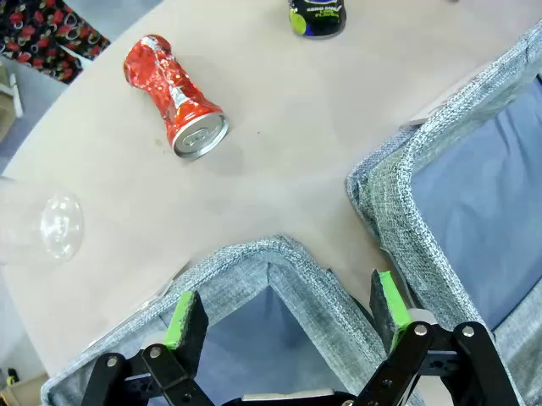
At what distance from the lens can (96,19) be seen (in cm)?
138.6

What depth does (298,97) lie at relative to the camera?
0.260 meters

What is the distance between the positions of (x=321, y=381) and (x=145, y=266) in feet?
0.622

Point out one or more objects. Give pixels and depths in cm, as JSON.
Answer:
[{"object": "table", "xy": [296, 144], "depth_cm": 25.6}, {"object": "crumpled shiny red metal can", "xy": [175, 101], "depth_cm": 22.7}, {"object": "black-blue can", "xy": [318, 15], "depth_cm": 23.1}]

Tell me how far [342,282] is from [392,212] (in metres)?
0.111

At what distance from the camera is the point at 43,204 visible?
0.298 metres

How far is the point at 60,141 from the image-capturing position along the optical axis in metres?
0.301

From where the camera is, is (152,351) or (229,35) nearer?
(152,351)

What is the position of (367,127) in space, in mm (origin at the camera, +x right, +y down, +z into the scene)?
(81, -69, 248)

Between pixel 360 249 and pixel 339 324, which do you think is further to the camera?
pixel 360 249

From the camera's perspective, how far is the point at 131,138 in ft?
0.928

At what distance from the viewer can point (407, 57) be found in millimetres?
247

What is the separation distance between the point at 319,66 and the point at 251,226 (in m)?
0.157

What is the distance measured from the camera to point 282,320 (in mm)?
238

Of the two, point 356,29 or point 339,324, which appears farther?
point 356,29

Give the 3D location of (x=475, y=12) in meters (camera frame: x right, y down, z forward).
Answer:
(0.228, -0.219, 0.238)

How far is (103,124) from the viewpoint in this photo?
0.955 feet

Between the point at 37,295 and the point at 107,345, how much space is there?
206mm
